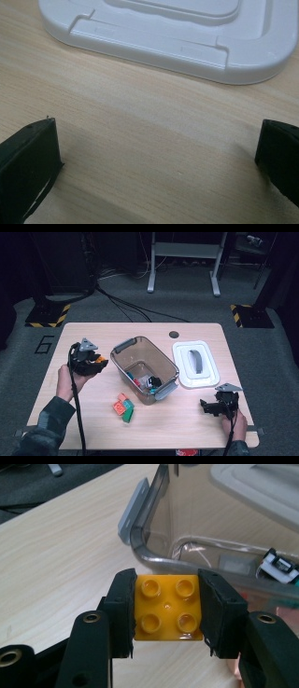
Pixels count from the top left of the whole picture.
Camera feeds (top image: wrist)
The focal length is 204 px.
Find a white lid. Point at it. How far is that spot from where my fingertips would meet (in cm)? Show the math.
Where the fingertips would meet: at (154, 123), depth ≈ 11.2 cm
White lid: at (184, 32), depth ≈ 12.7 cm
Forward = object depth - fingertip depth = 12.7 - 11.2 = 1.5 cm
Right of the fingertips ≈ 2.0 cm
Down from the fingertips ≈ -5.6 cm
Distance = √(forward² + right² + down²) = √(1.5² + 2.0² + (-5.6)²) = 6.1 cm
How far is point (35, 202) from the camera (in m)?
0.083
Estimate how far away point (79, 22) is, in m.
0.125
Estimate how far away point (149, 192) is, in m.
0.090
